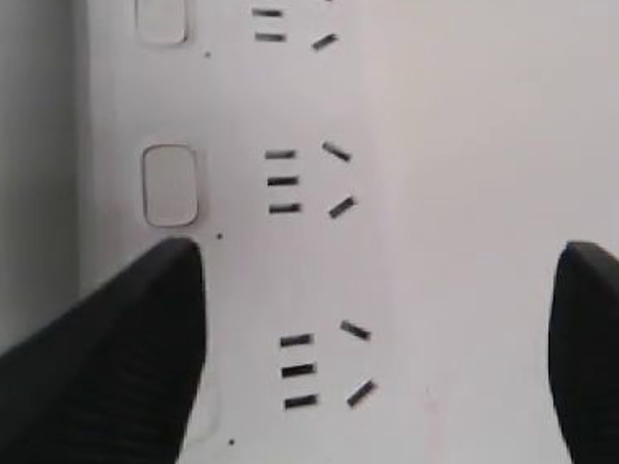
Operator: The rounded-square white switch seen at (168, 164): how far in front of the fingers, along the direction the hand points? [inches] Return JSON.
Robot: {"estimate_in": 2.2}
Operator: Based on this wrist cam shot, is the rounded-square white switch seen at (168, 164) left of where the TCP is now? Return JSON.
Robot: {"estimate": true}
